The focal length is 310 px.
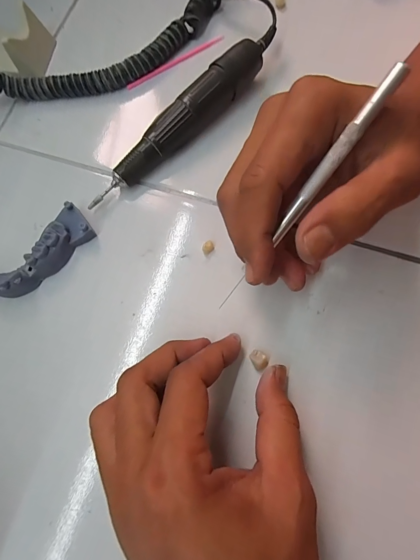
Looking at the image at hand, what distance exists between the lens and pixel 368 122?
0.140m

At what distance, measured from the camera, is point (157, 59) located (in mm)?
251

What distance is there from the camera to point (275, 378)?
0.180 meters

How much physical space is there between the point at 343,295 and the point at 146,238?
0.144m

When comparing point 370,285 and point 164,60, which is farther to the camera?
point 164,60

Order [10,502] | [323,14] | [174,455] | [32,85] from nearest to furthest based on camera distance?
[174,455] < [10,502] < [32,85] < [323,14]

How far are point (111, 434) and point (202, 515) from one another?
63mm

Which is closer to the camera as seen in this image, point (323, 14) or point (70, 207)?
point (70, 207)

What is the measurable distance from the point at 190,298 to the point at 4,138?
0.202 metres

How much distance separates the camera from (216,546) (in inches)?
4.60

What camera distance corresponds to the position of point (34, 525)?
0.203 metres

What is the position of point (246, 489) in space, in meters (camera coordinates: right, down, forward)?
(0.016, 0.095, 0.138)

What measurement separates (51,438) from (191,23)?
349 millimetres

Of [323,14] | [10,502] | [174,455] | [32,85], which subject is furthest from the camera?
[323,14]

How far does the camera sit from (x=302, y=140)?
14.0 cm

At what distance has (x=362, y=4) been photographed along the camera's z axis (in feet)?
0.961

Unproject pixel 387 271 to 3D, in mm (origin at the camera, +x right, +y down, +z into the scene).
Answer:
(124, -6, 213)

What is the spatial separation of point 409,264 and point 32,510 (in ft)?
1.014

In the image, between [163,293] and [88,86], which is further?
[88,86]

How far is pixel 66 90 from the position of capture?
0.247 meters

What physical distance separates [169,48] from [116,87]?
55mm

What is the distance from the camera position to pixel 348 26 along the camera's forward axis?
1.049 ft

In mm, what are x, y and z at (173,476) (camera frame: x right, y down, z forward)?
(-15, 80, 124)
